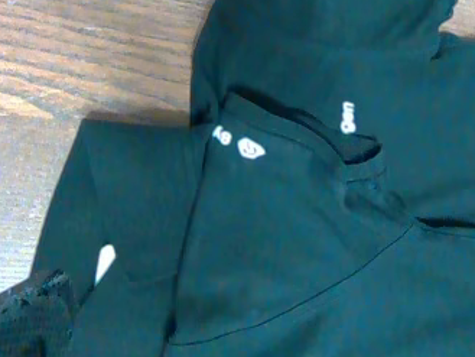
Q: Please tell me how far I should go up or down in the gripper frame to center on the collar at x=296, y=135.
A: 0.086 m down
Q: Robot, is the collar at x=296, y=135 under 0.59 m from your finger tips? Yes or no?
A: yes
